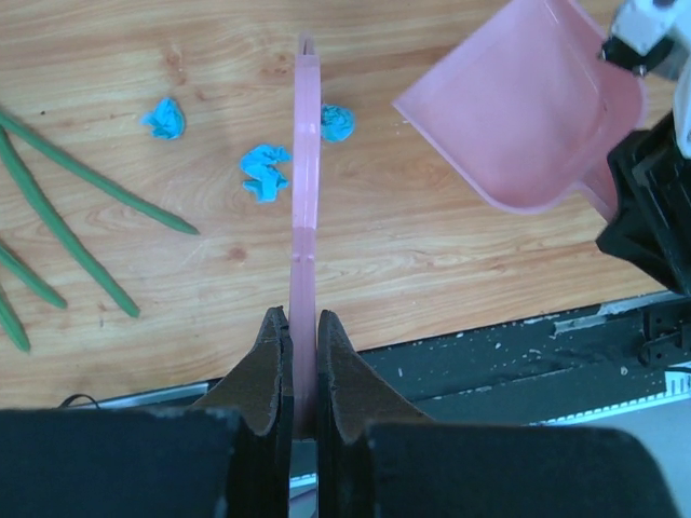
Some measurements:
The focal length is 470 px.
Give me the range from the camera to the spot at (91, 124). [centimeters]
I'd estimate 38.1 cm.

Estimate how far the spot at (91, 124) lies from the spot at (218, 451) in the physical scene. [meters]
Best guess: 0.426 m.

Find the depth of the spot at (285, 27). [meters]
0.401 m, roughly.

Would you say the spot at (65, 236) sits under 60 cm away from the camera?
Yes.

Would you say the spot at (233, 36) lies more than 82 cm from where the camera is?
No.

